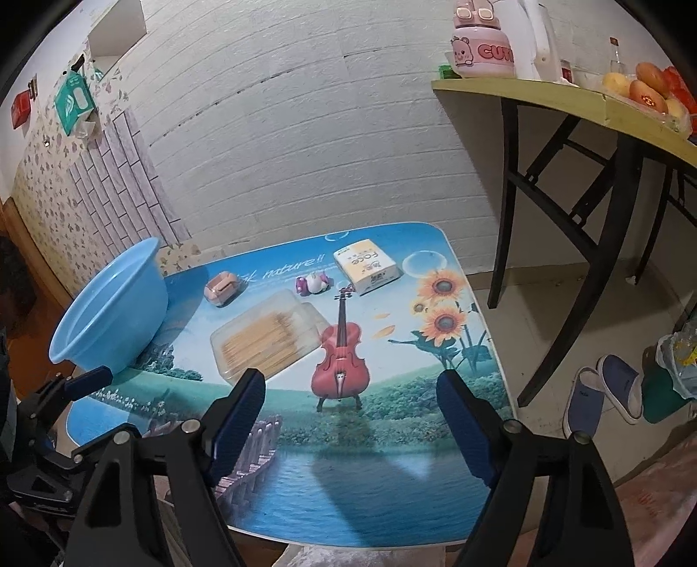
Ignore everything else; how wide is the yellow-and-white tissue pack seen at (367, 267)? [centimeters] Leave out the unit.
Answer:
4.8
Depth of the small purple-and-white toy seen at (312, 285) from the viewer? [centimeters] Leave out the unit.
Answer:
27.5
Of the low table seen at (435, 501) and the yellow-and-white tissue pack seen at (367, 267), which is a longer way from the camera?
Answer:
yellow-and-white tissue pack
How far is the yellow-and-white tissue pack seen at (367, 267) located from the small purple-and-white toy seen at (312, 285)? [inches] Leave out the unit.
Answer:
2.3
